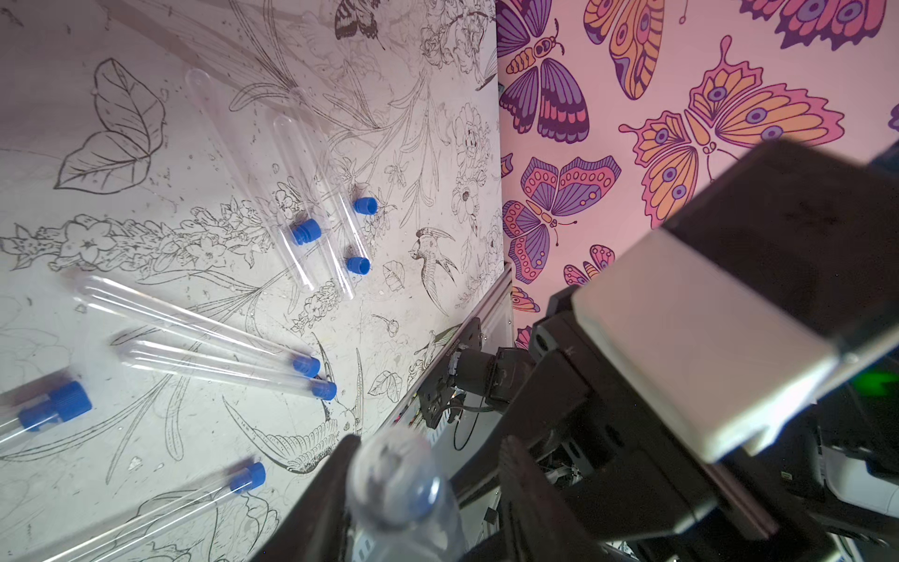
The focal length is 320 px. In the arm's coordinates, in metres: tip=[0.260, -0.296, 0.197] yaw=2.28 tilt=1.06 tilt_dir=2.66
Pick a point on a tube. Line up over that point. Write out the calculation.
Tube: at (148, 356)
Where the gripper would land: (171, 342)
Offset right in the picture ≈ -0.011 m
Offset up in the picture ≈ -0.004 m
Picture right, in the arm's axes = (cos(yaw), sin(yaw)) = (cos(2.28), sin(2.28)) = (-0.651, 0.759)
Picture up, in the arm's axes = (-sin(yaw), cos(yaw)) = (-0.759, -0.651)
Move = offset right · picture right + offset up · picture up = -0.011 · (-0.651, 0.759) + (-0.004) · (-0.759, -0.651) = (0.010, -0.006) m
Target = tip + move = (0.260, -0.296) + (0.010, -0.006) = (0.270, -0.302) m
Length of the move = √(0.010² + (-0.006)²) = 0.012 m
Lined up before the move (within 0.02 m)? 0.012 < 0.02, so yes
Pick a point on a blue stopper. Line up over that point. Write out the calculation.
Blue stopper: at (366, 203)
Where the gripper would land: (171, 342)
Offset right in the picture ≈ 0.152 m
Offset up in the picture ≈ 0.085 m
Picture right, in the arm's axes = (cos(yaw), sin(yaw)) = (cos(2.28), sin(2.28)) = (-0.651, 0.759)
Picture up, in the arm's axes = (-sin(yaw), cos(yaw)) = (-0.759, -0.651)
Move = offset right · picture right + offset up · picture up = 0.152 · (-0.651, 0.759) + 0.085 · (-0.759, -0.651) = (-0.163, 0.060) m
Target = tip + move = (0.260, -0.296) + (-0.163, 0.060) = (0.097, -0.236) m
Length of the move = √((-0.163)² + 0.060²) = 0.174 m
Lined up before the move (within 0.02 m)? 0.174 ≥ 0.02, so no
